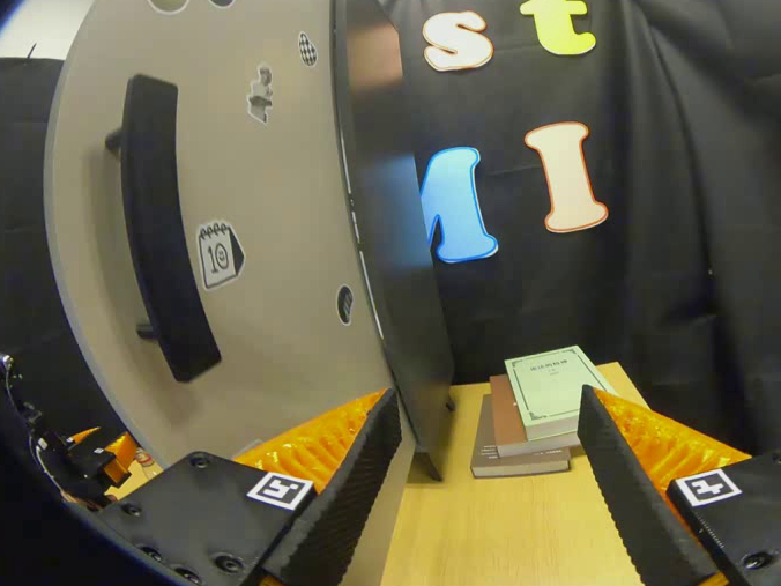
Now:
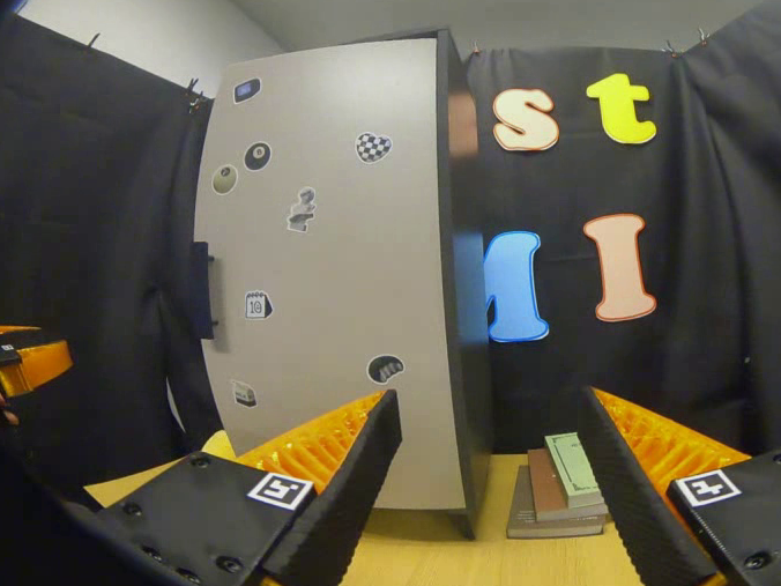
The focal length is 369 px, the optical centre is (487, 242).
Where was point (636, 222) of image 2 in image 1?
[579, 130]
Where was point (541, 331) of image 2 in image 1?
[490, 247]
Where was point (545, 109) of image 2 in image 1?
[478, 28]
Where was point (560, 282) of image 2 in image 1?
[505, 195]
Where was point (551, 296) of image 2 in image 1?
[497, 210]
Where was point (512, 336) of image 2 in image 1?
[461, 256]
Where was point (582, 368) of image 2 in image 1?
[536, 284]
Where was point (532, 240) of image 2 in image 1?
[471, 156]
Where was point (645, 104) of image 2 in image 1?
[583, 17]
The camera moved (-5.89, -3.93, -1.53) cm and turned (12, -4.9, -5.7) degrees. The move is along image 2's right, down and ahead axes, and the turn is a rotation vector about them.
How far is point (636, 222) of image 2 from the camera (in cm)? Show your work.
Same point in image 1: (579, 130)
Lens distortion: too large to triangulate
Depth ≈ 89.9 cm
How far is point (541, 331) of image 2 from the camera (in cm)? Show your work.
Same point in image 1: (490, 247)
Lens distortion: too large to triangulate
Depth ≈ 86.0 cm
